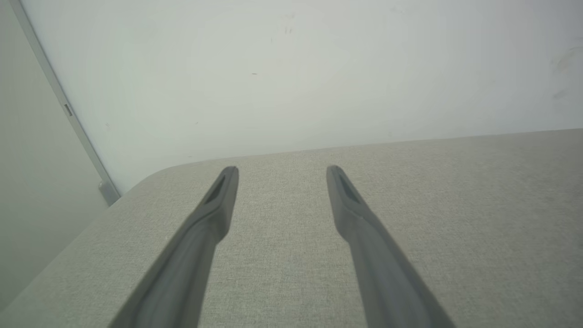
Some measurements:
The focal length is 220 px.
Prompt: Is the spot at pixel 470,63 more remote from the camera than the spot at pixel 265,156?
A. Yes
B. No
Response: A. Yes

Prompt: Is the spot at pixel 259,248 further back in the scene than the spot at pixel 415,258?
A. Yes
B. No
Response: A. Yes

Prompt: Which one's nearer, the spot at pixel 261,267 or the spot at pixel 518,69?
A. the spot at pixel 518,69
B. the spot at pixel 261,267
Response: B. the spot at pixel 261,267

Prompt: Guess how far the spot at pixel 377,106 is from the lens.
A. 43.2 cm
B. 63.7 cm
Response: B. 63.7 cm

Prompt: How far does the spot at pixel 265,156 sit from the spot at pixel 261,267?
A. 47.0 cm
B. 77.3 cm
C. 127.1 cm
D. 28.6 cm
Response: D. 28.6 cm

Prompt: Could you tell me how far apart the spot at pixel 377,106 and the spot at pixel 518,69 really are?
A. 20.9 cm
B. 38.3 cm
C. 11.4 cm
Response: B. 38.3 cm

